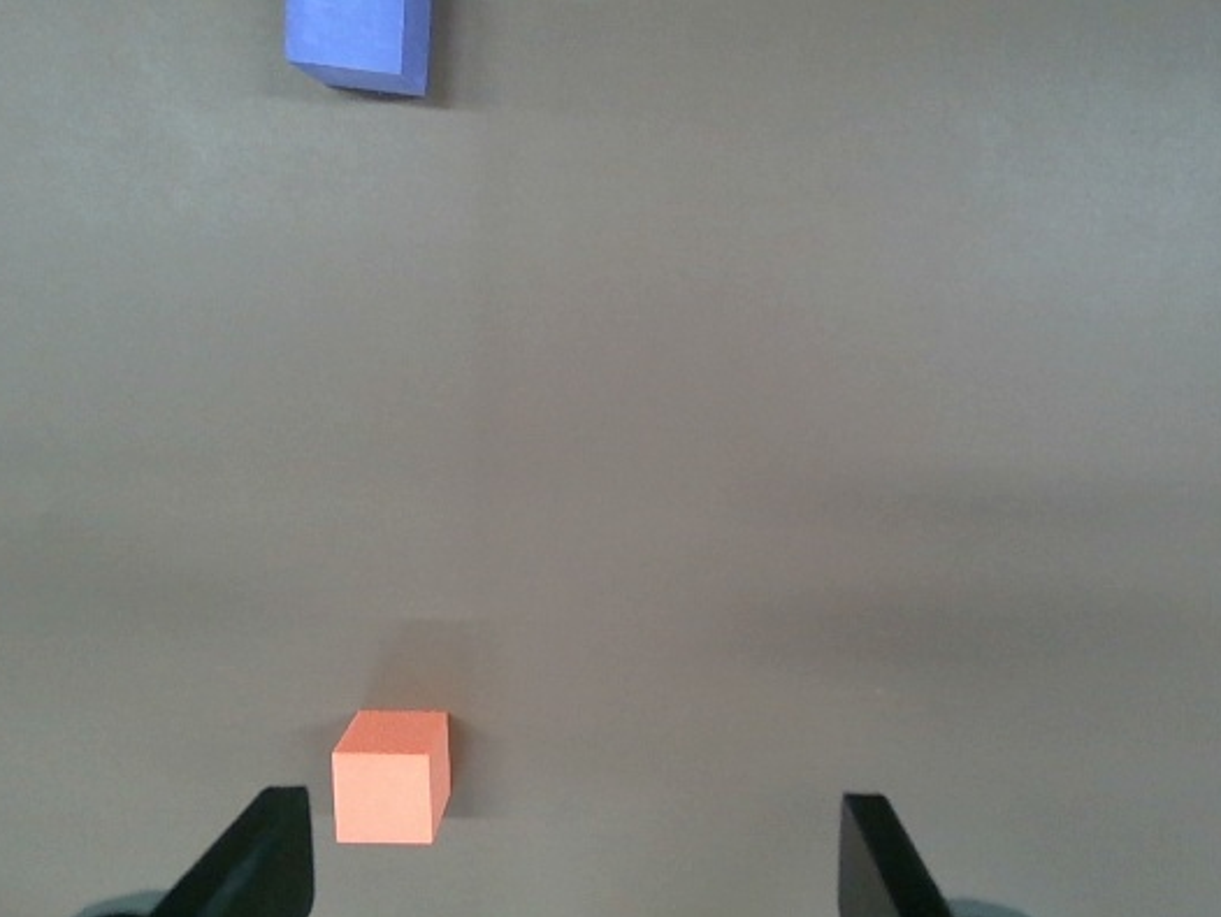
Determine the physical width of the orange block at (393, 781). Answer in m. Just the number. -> 0.072
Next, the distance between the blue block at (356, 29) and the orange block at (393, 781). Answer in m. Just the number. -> 0.428
